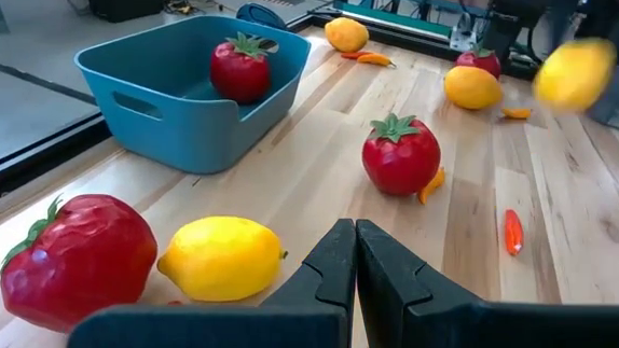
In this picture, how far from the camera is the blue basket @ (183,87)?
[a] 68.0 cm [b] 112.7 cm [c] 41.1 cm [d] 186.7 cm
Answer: c
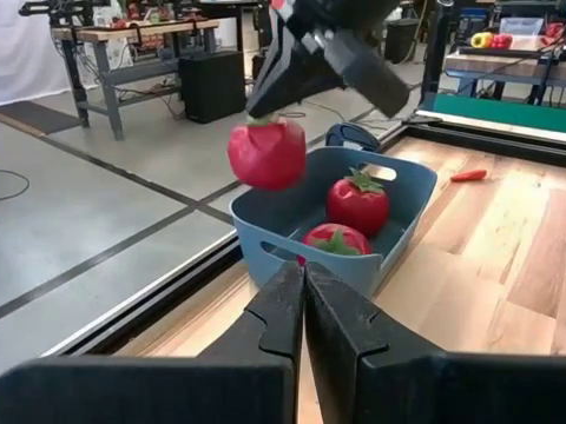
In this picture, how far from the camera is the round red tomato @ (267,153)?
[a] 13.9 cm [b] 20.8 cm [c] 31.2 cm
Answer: c
